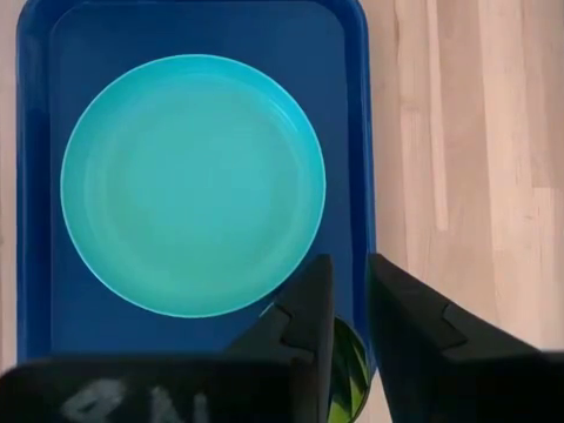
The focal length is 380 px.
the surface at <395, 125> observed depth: 40.4 cm
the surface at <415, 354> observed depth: 6.7 cm
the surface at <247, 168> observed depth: 39.3 cm
